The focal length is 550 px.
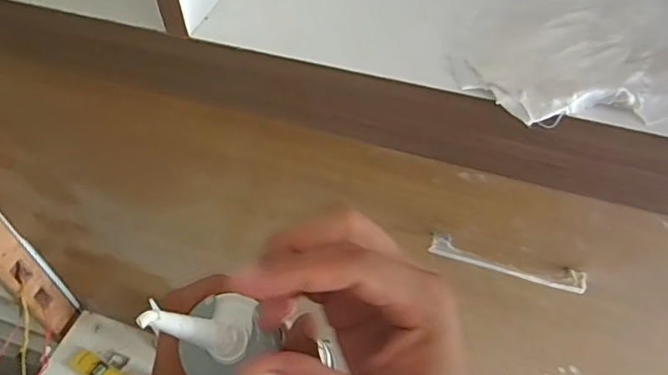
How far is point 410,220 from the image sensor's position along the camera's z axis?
70.9 centimetres

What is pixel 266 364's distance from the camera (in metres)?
0.216

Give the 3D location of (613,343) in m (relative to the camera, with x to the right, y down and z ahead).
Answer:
(0.394, 0.219, 0.767)

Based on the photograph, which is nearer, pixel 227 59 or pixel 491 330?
pixel 227 59

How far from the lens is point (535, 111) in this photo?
40.4 cm

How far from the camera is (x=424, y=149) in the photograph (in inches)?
18.79

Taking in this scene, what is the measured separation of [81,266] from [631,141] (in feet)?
3.872

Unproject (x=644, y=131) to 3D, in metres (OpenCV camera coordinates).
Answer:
(0.224, -0.040, 0.398)

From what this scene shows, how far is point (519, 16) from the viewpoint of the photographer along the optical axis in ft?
1.499

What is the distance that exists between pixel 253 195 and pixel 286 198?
5.5cm

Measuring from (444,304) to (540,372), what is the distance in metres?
0.752

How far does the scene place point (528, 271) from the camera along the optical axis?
698mm

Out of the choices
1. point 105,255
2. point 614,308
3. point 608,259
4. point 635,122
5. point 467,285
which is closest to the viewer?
point 635,122

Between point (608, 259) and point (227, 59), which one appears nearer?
point (227, 59)

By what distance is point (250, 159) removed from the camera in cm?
73.8

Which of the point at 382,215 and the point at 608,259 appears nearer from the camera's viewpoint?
the point at 608,259

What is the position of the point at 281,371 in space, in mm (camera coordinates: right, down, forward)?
(-21, 73, 216)

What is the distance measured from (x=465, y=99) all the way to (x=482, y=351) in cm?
59.3

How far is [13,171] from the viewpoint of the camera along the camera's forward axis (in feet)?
3.252

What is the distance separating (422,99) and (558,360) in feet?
1.953

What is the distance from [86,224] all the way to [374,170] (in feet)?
2.201

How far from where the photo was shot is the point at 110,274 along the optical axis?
1260 millimetres

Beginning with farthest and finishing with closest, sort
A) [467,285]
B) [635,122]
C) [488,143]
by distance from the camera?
[467,285] → [488,143] → [635,122]
